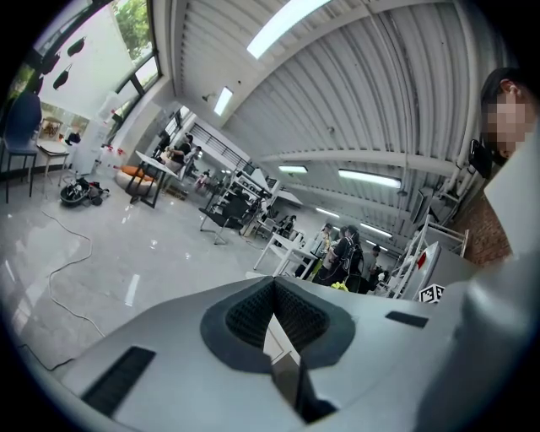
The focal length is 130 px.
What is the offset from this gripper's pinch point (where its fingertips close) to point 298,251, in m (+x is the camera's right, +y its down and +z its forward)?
(0.398, 0.522, 1.817)

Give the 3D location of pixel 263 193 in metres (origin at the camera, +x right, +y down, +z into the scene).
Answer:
(-0.327, -0.791, 4.847)

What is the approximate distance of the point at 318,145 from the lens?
2642 mm

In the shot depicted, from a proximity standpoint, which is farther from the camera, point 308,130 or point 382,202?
point 382,202

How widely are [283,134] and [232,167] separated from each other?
2.957 metres

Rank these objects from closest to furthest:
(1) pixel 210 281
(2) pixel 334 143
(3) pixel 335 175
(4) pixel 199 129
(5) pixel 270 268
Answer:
1. (1) pixel 210 281
2. (2) pixel 334 143
3. (5) pixel 270 268
4. (3) pixel 335 175
5. (4) pixel 199 129

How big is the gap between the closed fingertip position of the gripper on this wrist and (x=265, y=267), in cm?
281.7

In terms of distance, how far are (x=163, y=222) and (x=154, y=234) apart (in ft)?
1.596

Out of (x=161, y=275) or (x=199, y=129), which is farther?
(x=199, y=129)

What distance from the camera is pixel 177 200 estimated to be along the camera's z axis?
3.271m

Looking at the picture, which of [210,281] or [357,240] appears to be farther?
[357,240]

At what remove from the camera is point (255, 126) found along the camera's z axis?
3.208 meters

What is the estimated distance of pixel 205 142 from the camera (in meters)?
4.804

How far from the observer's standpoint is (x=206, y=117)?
338.7 cm

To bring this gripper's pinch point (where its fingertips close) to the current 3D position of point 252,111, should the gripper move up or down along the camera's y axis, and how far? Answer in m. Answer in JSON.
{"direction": "up", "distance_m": 2.556}

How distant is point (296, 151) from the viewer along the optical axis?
132.87 inches

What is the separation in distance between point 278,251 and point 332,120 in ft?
8.068

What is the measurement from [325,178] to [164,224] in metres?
4.278

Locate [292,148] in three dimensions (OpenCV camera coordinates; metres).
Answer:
(0.565, -1.863, 3.335)

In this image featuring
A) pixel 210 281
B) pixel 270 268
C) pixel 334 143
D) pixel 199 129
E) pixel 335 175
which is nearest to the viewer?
pixel 210 281

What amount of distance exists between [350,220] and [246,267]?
14.392 feet

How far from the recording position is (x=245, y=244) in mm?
3354

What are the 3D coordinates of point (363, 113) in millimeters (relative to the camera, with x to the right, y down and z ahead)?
(1311, -1456, 1318)

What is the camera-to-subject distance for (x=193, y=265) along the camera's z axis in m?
1.423

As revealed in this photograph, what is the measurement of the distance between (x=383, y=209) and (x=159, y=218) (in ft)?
17.414

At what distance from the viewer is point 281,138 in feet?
10.494

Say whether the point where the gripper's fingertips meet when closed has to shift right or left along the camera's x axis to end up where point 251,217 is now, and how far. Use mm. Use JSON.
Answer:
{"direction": "left", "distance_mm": 650}
